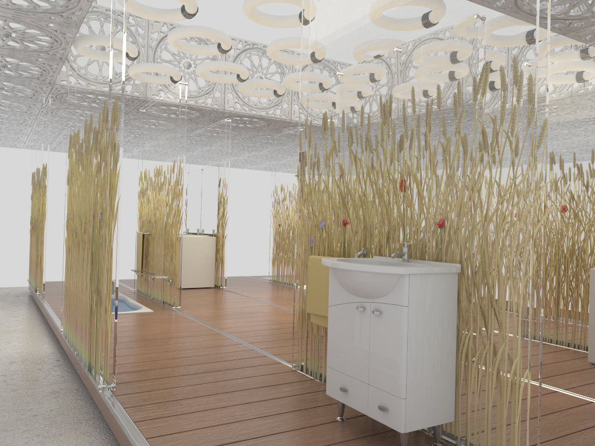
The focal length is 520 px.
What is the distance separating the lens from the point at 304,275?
11.3 ft

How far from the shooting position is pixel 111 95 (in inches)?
116

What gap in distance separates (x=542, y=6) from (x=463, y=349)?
4.83 ft

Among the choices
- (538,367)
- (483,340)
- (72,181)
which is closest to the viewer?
(538,367)

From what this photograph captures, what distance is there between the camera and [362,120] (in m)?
2.95

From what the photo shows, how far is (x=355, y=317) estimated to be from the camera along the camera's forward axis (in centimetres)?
246

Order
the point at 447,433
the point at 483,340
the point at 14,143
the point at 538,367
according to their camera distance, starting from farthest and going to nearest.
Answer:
the point at 14,143 → the point at 447,433 → the point at 483,340 → the point at 538,367

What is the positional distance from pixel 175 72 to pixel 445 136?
17.8 feet

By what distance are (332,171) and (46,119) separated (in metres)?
5.26

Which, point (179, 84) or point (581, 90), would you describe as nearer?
point (581, 90)

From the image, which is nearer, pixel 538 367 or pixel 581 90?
pixel 538 367

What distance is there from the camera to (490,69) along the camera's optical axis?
2206 millimetres

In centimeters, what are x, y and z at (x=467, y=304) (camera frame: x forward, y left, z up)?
(227, -75, -36)

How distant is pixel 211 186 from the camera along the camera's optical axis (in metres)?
8.23

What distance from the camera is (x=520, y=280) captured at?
2.05 meters

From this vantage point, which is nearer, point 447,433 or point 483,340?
point 483,340

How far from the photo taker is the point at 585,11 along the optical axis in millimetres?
4175

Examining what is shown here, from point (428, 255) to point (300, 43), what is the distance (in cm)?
396

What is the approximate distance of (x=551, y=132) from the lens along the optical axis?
4.64 m

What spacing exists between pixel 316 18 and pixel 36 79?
479 cm

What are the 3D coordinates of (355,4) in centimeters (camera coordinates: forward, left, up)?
(304, -34, 129)

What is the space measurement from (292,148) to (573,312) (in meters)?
5.24

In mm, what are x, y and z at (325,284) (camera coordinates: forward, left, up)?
(3027, -166, -360)
